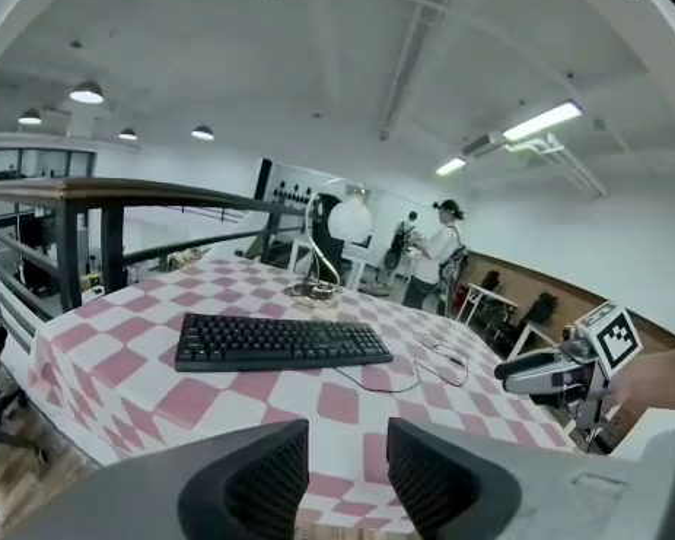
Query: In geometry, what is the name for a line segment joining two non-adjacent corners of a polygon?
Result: It is called a diagonal.
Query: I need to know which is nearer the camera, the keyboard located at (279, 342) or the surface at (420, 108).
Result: keyboard located at (279, 342)
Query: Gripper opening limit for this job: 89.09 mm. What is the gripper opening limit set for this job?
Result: 89.09 mm
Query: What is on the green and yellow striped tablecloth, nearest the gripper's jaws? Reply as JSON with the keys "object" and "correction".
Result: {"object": "black keyboard", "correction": "The tablecloth is not green and yellow striped; it has a pink and white checkered pattern."}
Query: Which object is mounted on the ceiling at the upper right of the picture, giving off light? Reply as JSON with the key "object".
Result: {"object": "rectangular light fixture"}
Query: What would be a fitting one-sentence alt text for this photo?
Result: A gripper's view of a table in a bright, white-walled workspace, with a person standing in the background.
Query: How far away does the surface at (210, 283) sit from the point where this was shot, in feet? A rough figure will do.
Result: 2
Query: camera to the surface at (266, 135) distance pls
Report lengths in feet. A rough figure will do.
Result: 19
